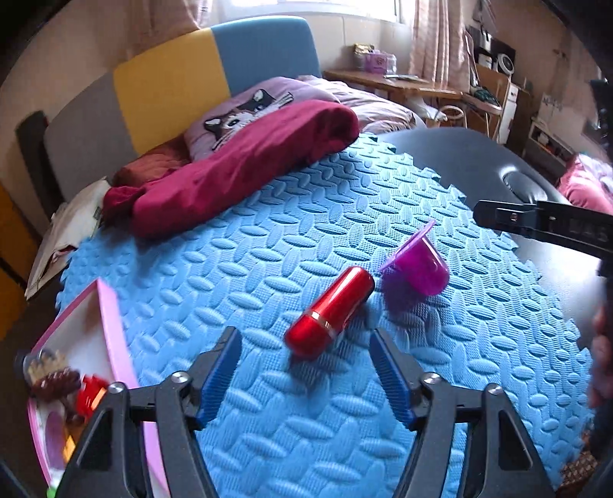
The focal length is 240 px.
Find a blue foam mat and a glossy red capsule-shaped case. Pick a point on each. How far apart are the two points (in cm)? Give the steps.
Blue foam mat: at (267, 245), depth ≈ 20.9 cm
Glossy red capsule-shaped case: at (331, 308), depth ≈ 14.0 cm
Difference across the image ≈ 6.6 cm
Depth difference = 20.9 − 14.0 = 6.9 cm
Straight-line distance = √(difference across the image² + depth difference²) = √(6.6² + 6.9²) = 9.5 cm
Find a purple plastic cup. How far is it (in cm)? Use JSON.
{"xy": [419, 264], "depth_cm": 14.6}
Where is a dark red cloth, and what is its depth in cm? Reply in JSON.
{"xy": [238, 172], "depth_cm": 23.5}
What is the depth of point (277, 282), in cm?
18.5
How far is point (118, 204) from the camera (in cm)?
24.0
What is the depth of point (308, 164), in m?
0.278
